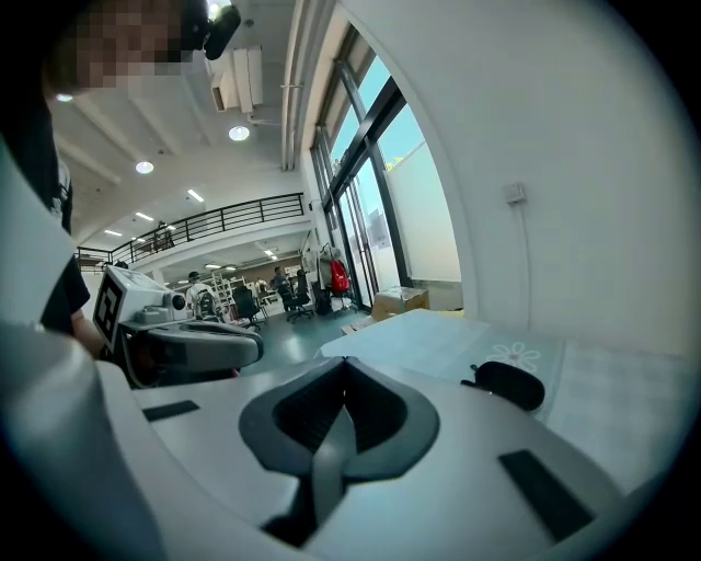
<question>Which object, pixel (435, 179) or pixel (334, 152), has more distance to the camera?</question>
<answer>pixel (334, 152)</answer>
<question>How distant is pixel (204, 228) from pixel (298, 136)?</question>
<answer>3.98 meters</answer>
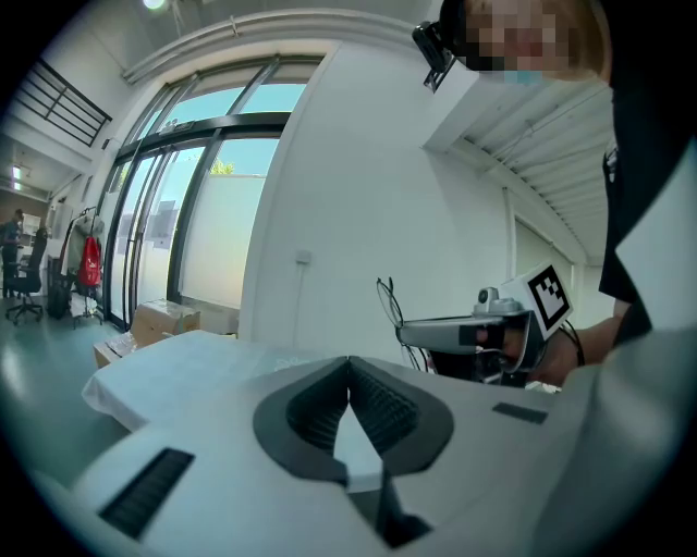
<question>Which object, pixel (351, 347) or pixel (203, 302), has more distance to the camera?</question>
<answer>pixel (203, 302)</answer>
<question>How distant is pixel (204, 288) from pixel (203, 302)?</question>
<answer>0.17 meters</answer>
